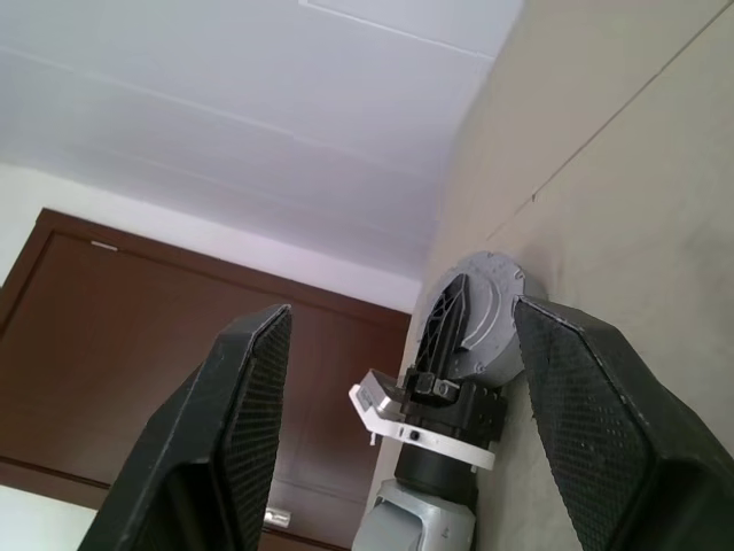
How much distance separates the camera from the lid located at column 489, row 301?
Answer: It's 26.5 centimetres away.
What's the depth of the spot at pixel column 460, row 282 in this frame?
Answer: Somewhere near 28.3 centimetres.
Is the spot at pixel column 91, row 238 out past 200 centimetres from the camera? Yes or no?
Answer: No.
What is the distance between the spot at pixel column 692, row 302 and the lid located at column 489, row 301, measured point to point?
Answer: The distance is about 11.2 centimetres.
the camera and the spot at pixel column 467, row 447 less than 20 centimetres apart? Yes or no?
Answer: No.
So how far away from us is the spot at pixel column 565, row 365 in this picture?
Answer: That's 7.9 centimetres.
